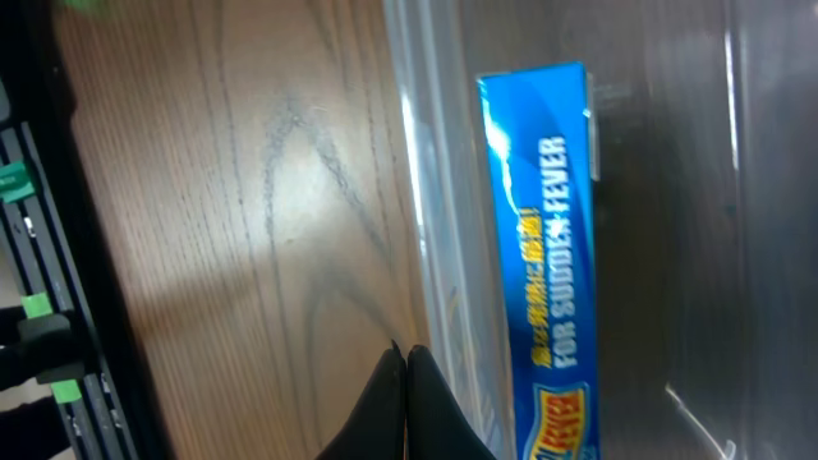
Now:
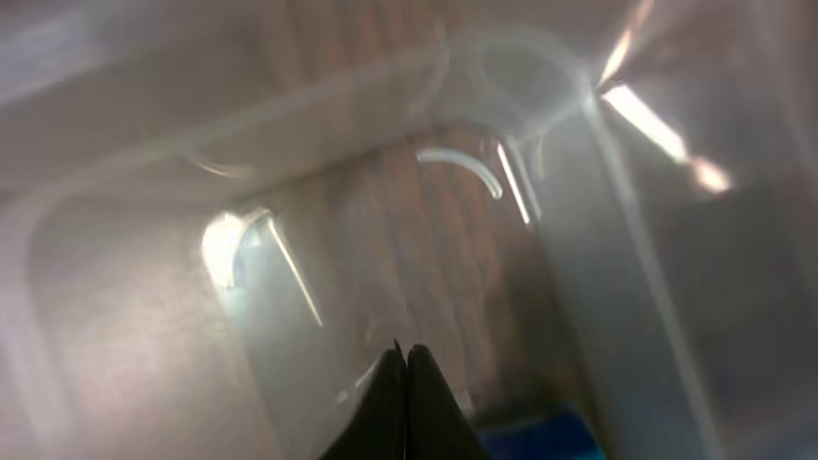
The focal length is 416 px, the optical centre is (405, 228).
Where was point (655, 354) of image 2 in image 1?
out of view
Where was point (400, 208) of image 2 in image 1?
out of view
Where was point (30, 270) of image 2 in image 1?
out of view
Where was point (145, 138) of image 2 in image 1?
out of view
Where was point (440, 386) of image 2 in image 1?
on the gripper
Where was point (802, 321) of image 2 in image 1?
out of view
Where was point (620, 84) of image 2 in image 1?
out of view
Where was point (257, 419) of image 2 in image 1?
[620, 63]
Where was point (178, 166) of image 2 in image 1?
out of view
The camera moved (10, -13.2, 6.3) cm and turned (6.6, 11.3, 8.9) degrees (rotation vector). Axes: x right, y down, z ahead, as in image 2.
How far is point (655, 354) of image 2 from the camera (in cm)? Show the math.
Same point in image 1: out of view, so can't triangulate
Estimated depth ≈ 13.9 cm
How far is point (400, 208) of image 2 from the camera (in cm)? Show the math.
Same point in image 1: out of view, so can't triangulate
Estimated depth ≈ 14.0 cm
